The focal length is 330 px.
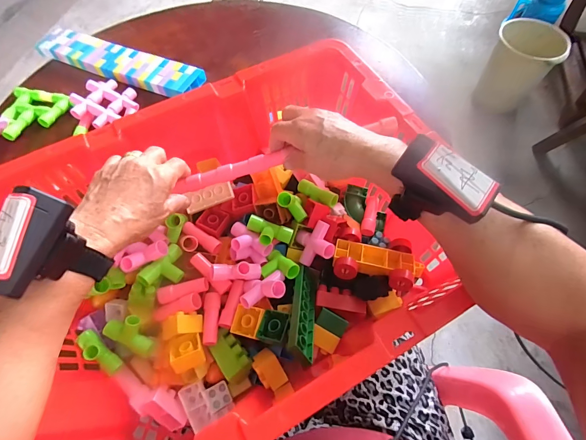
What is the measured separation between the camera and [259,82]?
1.331 ft

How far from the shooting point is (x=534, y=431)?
331mm

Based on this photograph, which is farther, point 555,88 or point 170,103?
point 555,88

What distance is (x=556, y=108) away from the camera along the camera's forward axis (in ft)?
4.036

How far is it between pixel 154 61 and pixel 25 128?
0.252 metres

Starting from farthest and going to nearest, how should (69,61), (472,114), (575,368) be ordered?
(472,114), (69,61), (575,368)

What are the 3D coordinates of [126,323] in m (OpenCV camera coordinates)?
(-0.184, 0.114, 0.363)

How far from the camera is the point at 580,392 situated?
21.7cm

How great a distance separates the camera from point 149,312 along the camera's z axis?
1.248ft

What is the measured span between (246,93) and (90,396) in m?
0.383

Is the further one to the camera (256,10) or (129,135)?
(256,10)

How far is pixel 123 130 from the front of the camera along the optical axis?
364 millimetres

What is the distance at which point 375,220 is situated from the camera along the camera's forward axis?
0.441 metres

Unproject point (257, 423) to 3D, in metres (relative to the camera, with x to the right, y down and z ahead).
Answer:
(-0.025, 0.144, 0.233)

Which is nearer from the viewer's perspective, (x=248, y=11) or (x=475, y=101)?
(x=248, y=11)

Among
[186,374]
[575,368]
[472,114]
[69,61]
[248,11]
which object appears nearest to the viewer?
[575,368]

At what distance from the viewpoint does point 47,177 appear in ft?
1.197

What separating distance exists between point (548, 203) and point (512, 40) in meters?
0.606

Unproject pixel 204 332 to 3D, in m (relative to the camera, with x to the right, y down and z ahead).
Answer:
(-0.097, 0.123, 0.359)

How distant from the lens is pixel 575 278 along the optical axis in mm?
219

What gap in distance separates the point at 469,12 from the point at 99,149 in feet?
5.607

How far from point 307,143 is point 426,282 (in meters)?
0.252

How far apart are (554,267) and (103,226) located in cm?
34.2
